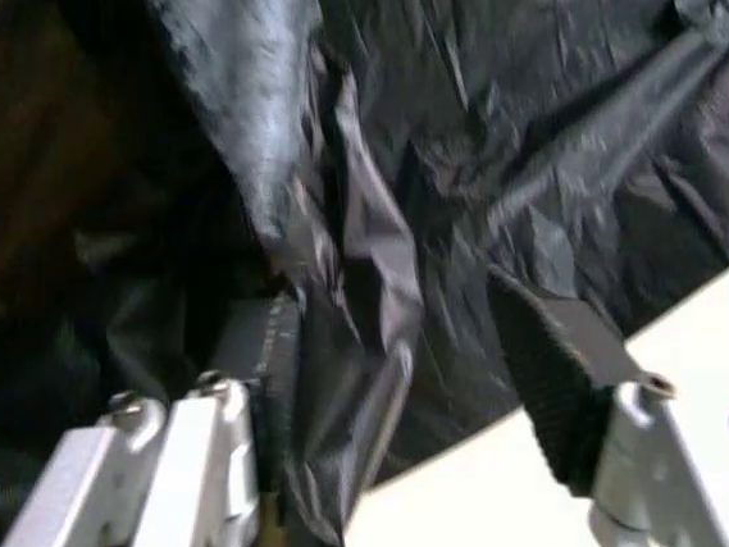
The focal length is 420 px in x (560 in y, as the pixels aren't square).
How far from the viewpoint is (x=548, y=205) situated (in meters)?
0.350

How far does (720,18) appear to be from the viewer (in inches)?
13.14

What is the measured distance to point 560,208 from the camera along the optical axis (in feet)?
1.147

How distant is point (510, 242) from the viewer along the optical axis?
352mm

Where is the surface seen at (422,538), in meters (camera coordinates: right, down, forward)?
(0.051, 0.177, 0.367)

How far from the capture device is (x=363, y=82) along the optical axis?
1.254 feet

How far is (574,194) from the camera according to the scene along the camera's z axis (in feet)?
1.143

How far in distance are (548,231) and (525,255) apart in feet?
0.079

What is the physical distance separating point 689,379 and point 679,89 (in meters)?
0.178

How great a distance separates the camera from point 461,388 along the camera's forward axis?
351 millimetres

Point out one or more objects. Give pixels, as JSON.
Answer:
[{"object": "garbage bag", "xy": [506, 145]}]

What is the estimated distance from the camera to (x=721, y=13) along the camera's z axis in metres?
0.334

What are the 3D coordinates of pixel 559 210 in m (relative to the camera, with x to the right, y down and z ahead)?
(0.159, -0.038, 0.350)

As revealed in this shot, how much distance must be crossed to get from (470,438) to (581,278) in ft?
0.438
